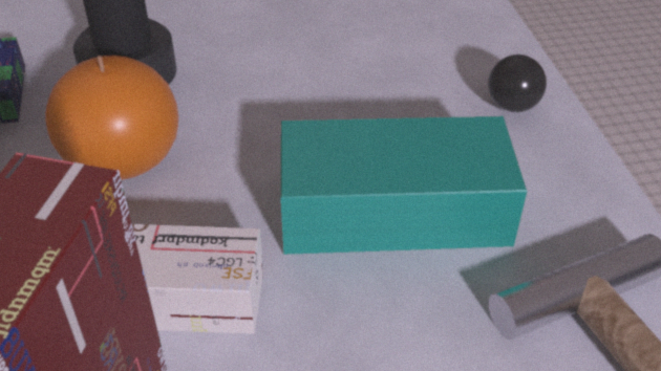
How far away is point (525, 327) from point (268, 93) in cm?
27.5

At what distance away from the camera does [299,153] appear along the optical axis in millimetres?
483

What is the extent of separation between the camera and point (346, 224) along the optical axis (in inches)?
18.64

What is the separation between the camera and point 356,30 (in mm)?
670

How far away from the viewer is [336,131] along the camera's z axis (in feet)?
1.633

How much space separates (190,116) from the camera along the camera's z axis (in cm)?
58.6

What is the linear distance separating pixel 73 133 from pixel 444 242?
23.5cm

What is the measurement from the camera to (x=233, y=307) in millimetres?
432

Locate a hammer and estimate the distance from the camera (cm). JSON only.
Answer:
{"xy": [617, 328], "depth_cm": 42.3}

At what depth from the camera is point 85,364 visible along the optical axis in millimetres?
288

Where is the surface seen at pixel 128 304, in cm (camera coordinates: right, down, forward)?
(-7.9, 4.7, 31.7)

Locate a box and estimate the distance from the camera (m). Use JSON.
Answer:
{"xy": [399, 184], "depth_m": 0.463}

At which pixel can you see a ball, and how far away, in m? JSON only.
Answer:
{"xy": [517, 83], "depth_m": 0.562}

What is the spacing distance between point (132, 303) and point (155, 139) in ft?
0.657

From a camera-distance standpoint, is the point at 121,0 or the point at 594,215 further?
the point at 121,0

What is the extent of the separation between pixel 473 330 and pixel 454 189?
0.081m

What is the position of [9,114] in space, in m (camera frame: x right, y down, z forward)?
(-0.227, -0.050, 0.574)

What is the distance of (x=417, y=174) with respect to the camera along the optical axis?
1.541ft
